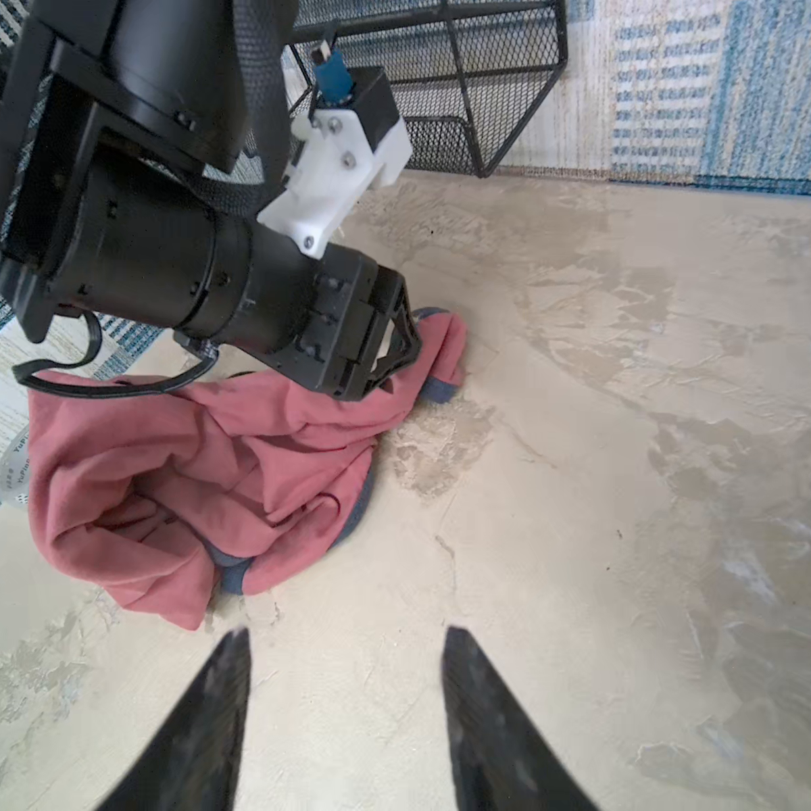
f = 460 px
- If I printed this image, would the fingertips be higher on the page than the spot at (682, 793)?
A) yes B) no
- A) yes
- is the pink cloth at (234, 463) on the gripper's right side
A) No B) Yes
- A) No
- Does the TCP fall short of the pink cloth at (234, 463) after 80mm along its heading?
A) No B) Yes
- B) Yes
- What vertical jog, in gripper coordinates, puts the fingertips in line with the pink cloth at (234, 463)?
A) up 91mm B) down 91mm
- B) down 91mm
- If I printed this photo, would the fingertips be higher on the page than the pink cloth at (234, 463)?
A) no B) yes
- A) no
